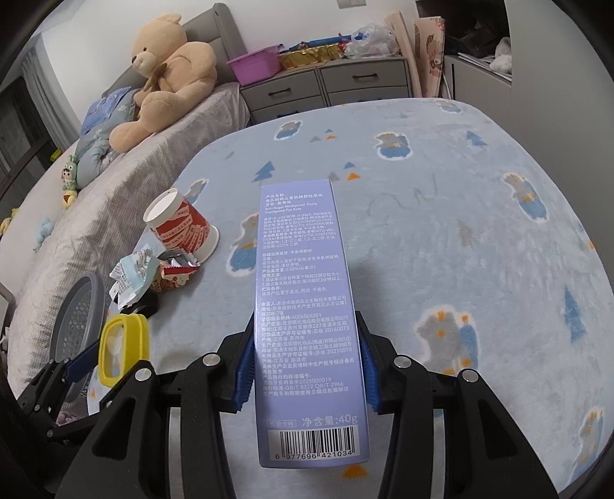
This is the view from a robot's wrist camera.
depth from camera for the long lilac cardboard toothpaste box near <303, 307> 0.10 metres
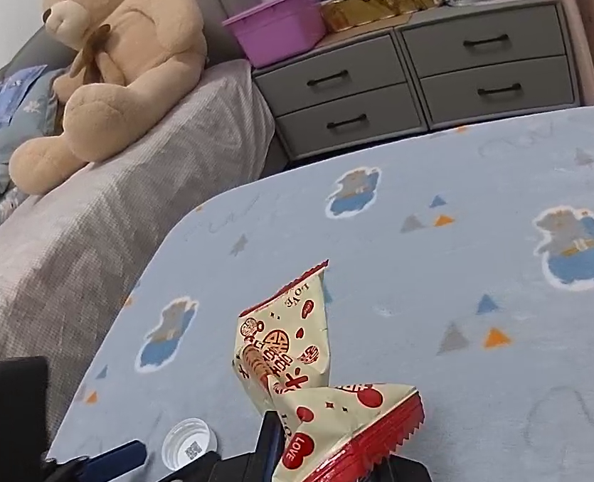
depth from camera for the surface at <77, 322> 0.67 metres
